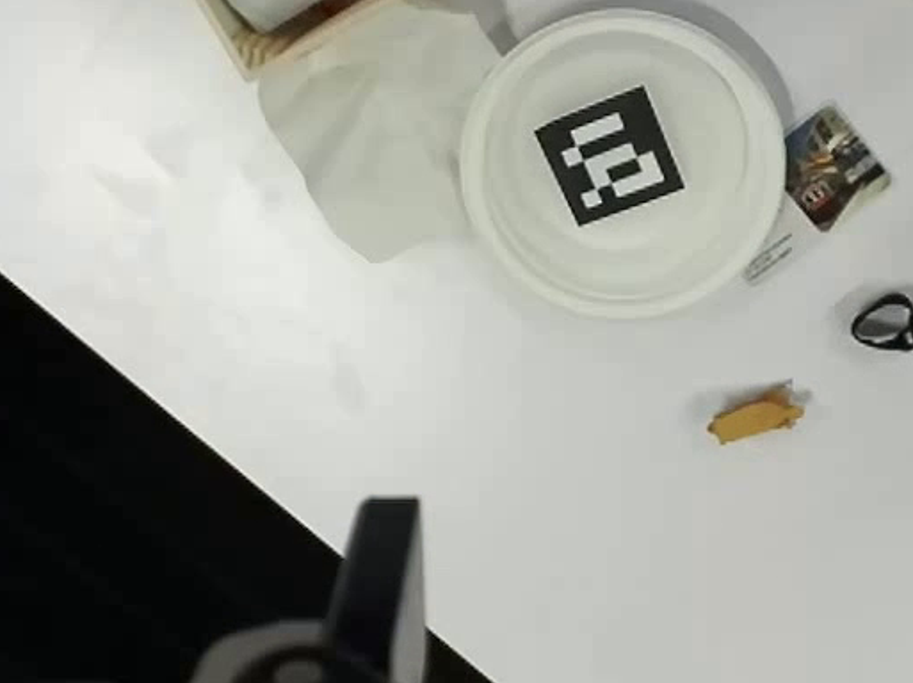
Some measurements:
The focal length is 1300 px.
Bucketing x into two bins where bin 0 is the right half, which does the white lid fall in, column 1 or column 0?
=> Column 0.
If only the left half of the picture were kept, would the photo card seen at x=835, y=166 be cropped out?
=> Yes.
